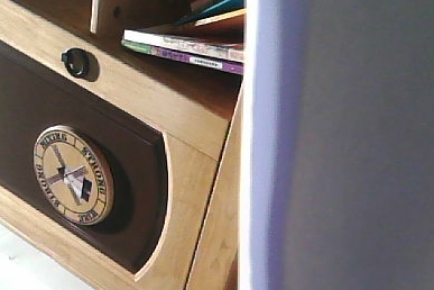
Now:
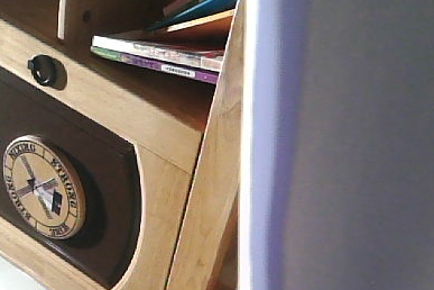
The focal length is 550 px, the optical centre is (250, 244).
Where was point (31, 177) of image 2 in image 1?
[62, 165]
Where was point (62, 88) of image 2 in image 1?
[94, 79]
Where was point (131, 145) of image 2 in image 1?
[160, 134]
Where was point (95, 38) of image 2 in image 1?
[126, 32]
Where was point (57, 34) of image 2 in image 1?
[90, 28]
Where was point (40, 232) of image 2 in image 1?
[69, 218]
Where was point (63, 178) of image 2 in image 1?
[93, 165]
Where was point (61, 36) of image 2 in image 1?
[93, 30]
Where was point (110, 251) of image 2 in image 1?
[136, 235]
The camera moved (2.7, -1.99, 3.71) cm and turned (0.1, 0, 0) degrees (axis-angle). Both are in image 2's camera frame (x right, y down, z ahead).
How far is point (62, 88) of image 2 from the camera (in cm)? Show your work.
In image 1: (94, 79)
Lens distortion: small
With the camera's turn undone = (94, 79) rotated by (-0.1, 0, 0) degrees = (94, 80)
Disparity in x = 94 - 62 = 32 px
Pixels from centre = 94 - 250 = -156 px
Depth = (focal length * move right - pixels from centre * move ahead) / disparity = (550 * 2.7 - (-156) * 3.71) / 32 = (1485 - (-578.76)) / 32 = 2063.76 / 32 = 64.5 cm
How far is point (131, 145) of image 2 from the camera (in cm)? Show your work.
In image 1: (160, 134)
Lens distortion: small
With the camera's turn undone = (160, 134) rotated by (-0.1, 0, 0) degrees = (160, 135)
Disparity in x = 160 - 131 = 29 px
Pixels from centre = 160 - 250 = -90 px
Depth = (focal length * move right - pixels from centre * move ahead) / disparity = (550 * 2.7 - (-90) * 3.71) / 29 = (1485 - (-333.9)) / 29 = 1818.9 / 29 = 62.7 cm
